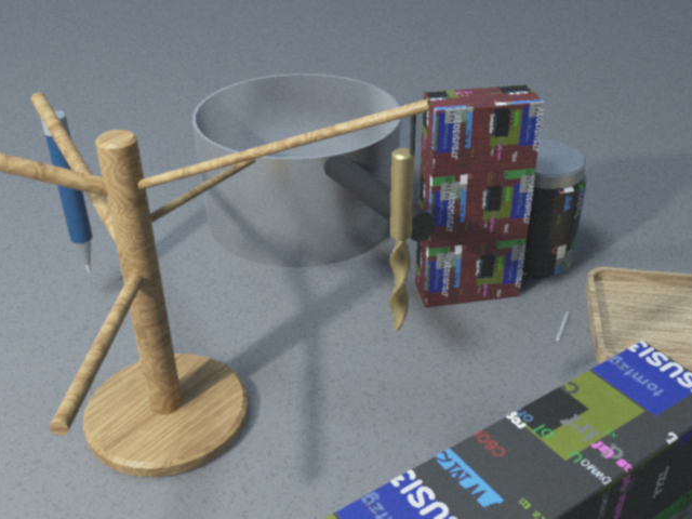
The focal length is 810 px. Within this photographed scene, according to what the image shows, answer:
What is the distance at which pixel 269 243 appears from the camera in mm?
750

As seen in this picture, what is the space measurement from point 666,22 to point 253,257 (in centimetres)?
95.9

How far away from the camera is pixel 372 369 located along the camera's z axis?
64.1 cm

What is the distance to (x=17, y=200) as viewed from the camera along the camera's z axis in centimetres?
87.3

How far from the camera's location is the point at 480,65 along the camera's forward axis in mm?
1197

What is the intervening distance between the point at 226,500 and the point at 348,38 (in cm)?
92.7

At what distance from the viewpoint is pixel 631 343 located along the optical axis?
658mm

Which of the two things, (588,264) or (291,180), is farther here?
(588,264)

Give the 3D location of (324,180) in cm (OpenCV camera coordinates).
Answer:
(-1.9, -7.0, 71.1)

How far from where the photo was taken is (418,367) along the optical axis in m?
0.642

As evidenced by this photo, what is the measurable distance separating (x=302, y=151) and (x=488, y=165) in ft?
1.041

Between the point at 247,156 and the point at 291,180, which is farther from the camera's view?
the point at 291,180

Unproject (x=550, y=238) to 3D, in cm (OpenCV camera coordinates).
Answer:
(18.2, -1.9, 71.0)

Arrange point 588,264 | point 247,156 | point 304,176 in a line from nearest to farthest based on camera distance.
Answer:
point 247,156, point 304,176, point 588,264

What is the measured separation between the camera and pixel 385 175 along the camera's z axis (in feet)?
2.479

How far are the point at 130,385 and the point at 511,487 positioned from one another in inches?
13.77

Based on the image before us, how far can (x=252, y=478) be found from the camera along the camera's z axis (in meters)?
0.551
